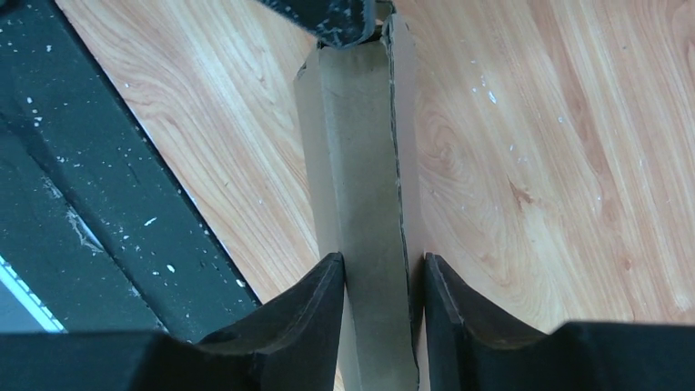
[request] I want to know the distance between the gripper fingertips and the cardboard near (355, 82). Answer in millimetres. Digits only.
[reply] 66
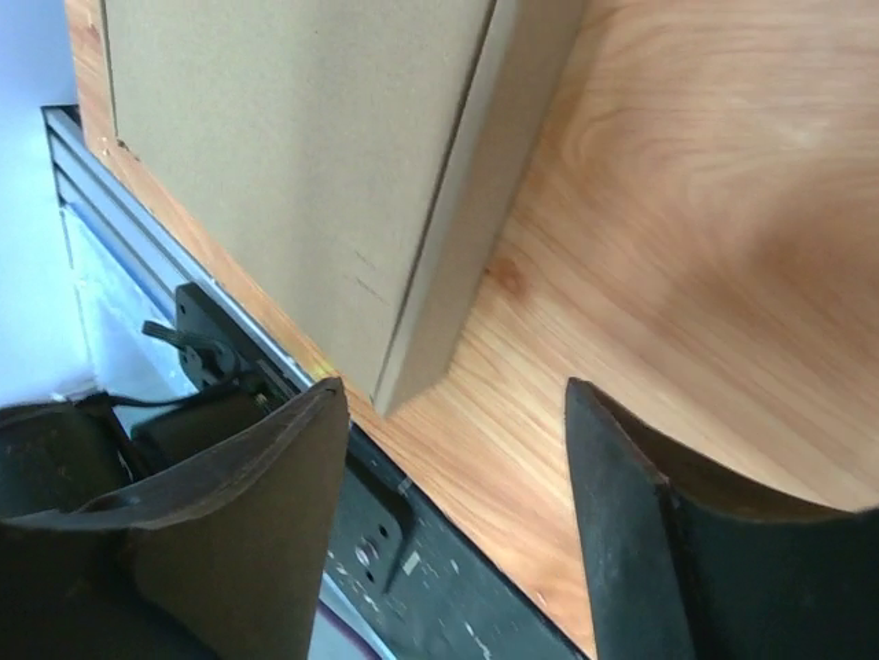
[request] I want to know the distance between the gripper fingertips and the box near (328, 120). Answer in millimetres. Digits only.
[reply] 83
